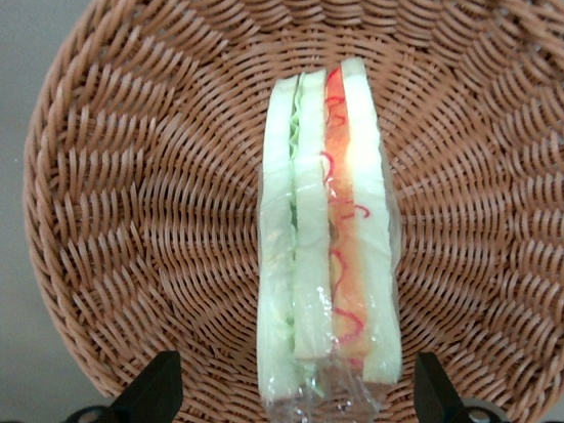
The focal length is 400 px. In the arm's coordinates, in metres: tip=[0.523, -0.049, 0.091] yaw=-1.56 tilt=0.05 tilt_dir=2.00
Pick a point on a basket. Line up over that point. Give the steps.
Basket: at (532, 186)
Going straight down, the gripper lands at: (300, 358)
Gap right in the image ≈ 0.117 m
Gap up in the image ≈ 0.066 m
Image right, in the arm's axes = (cos(yaw), sin(yaw)) = (cos(-1.56), sin(-1.56)) = (0.011, -1.000)
Image up, in the arm's axes = (-sin(yaw), cos(yaw)) = (1.000, 0.011)
Move = gap right · image right + gap up · image up = 0.117 · (0.011, -1.000) + 0.066 · (1.000, 0.011) = (0.067, -0.116) m
Target = tip + move = (0.523, -0.049) + (0.067, -0.116) = (0.590, -0.165) m
Distance to move = √(0.067² + (-0.116)²) = 0.134 m
Lined up before moving (within 0.02 m)? 0.134 ≥ 0.02, so no
